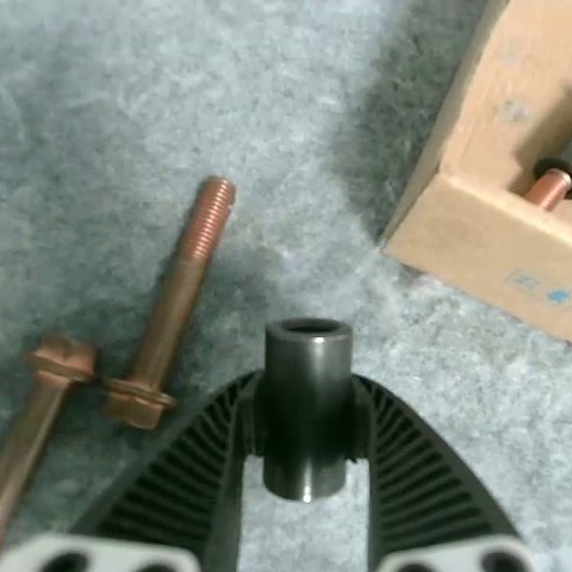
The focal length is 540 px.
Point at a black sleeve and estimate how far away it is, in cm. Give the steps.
Location: (308, 417)
Opposite edges: (309, 318), (309, 501)
Size in pixels = 501 - 318 = 183 px
Physical size ≈ 3.9 cm
Distance = focal length * physical size / size in pixels = 540 * 3.9 / 183 = 11.5 cm
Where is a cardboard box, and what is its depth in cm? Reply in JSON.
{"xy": [536, 268], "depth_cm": 13.4}
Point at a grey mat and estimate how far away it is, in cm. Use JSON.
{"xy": [85, 107], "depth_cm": 16.3}
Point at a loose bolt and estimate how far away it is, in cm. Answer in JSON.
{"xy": [180, 299], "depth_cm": 14.5}
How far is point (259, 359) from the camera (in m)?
0.150
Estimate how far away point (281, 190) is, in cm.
16.5
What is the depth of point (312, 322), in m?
0.125
